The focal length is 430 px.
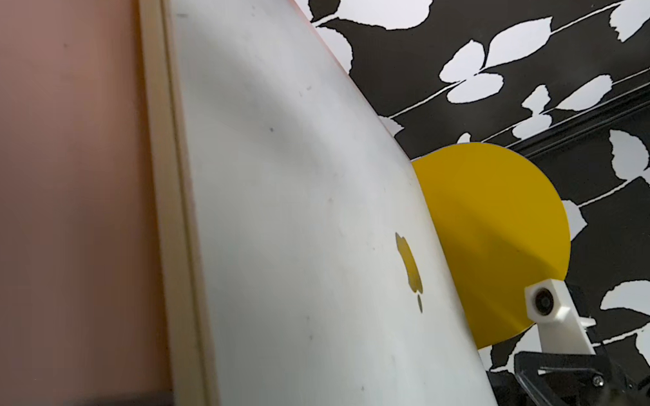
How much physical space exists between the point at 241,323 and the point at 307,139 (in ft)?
0.258

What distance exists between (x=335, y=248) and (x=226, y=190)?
52 mm

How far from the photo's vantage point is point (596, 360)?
273 mm

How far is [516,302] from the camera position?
40.5cm

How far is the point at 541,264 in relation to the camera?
0.402 m

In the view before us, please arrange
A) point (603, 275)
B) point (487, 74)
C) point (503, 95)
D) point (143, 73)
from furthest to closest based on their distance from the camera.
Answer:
point (603, 275) → point (503, 95) → point (487, 74) → point (143, 73)

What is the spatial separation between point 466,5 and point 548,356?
0.344 metres

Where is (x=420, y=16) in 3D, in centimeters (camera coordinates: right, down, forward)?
(10.4, -18.8, 44.2)

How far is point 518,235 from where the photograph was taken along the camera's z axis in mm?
418

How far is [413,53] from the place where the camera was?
0.492m

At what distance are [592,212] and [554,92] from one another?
221 millimetres

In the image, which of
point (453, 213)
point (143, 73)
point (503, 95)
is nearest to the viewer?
point (143, 73)

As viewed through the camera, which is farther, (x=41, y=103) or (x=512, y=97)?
(x=512, y=97)

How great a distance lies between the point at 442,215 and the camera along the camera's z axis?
46.1cm

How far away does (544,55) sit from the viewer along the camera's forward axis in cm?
54.9

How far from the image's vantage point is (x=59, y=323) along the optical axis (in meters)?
0.070

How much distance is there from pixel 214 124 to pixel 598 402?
0.931 ft

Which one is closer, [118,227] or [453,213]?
[118,227]

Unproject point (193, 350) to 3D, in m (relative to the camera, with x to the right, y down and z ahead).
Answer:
(-0.020, 0.022, 0.076)

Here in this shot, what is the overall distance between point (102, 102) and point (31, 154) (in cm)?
2.0

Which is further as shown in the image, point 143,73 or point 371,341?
point 371,341

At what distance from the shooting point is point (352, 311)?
131 millimetres

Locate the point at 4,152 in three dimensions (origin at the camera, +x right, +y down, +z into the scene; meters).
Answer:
(-0.046, -0.007, 0.072)
